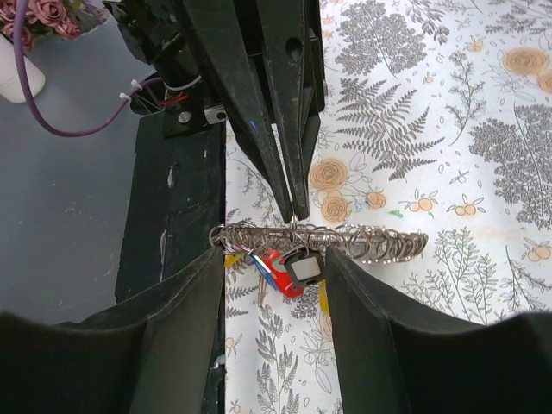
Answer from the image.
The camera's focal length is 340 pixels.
1. Applying a synthetic depth-of-field filter focused right near the lens, which would lose less detail, the yellow tag at <230, 260> or the black-framed key tag at <304, 263>?
the black-framed key tag
2. To push the yellow tag at <230, 260> away from the gripper, which side of it should your hand go on, left or right, as seen from the camera?
right
3. A shout from the camera bounces off each object. Which of the yellow tag at <230, 260> or the black-framed key tag at <304, 263> sends its echo back quicker?
the black-framed key tag
